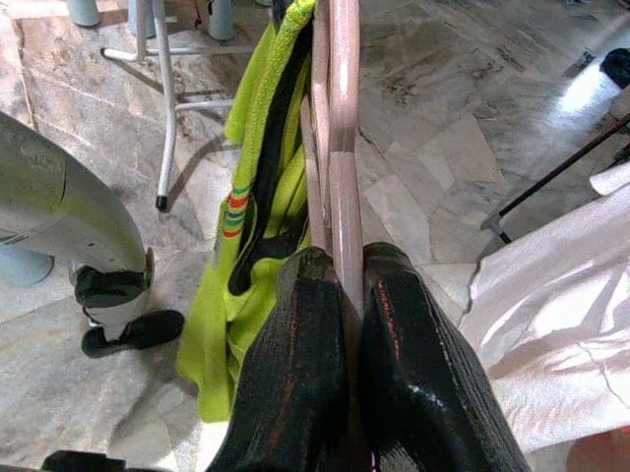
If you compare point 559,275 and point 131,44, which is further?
point 131,44

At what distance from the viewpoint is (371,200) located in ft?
3.735

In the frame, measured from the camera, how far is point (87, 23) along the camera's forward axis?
3.854 ft

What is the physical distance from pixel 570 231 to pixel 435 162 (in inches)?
24.39

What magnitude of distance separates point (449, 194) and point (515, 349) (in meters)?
0.638

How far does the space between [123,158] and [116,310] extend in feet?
1.953

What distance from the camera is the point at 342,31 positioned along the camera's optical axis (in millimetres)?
80

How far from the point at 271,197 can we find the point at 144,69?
4.033 ft

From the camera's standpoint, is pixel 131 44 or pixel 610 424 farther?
pixel 131 44

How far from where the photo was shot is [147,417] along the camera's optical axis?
2.454 ft

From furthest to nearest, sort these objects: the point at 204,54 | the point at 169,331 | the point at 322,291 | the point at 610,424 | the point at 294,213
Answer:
the point at 204,54, the point at 169,331, the point at 610,424, the point at 294,213, the point at 322,291

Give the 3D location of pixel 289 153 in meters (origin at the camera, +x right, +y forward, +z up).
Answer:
(-0.009, 0.139, 0.028)

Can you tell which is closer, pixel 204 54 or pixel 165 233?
pixel 165 233

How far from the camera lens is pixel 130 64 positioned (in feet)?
3.817

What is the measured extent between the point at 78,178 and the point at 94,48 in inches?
40.75

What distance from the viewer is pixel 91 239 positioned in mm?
397

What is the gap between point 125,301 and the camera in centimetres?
52.4

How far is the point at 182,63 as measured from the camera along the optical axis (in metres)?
1.233

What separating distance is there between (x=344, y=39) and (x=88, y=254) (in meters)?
0.417

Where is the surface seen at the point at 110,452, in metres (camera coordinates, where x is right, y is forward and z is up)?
(-0.361, 0.704, -0.387)

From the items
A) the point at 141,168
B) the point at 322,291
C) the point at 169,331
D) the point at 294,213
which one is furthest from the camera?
the point at 141,168

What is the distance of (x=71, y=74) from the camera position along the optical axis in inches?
43.02

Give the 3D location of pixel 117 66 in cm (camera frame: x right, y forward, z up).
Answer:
(-57.2, 114.9, 48.8)
